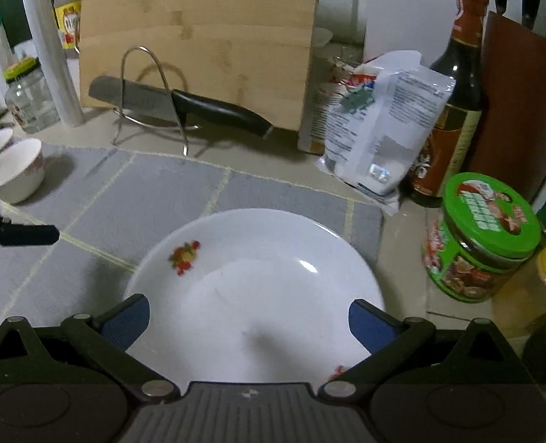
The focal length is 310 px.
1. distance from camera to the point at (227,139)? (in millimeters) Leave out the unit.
409
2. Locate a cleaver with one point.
(177,103)
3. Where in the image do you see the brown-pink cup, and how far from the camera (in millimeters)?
not found
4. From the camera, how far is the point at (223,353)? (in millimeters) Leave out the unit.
208
